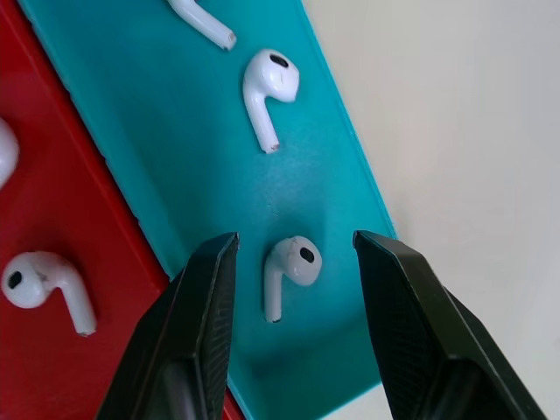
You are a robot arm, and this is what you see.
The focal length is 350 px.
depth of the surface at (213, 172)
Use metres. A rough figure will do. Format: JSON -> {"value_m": 0.12}
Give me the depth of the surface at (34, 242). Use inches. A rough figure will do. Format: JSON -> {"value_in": 4}
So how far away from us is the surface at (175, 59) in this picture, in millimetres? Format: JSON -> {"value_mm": 111}
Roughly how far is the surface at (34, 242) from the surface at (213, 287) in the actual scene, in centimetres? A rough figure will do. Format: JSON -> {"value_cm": 8}
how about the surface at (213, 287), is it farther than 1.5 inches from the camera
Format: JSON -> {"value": true}
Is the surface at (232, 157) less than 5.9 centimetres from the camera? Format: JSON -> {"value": false}
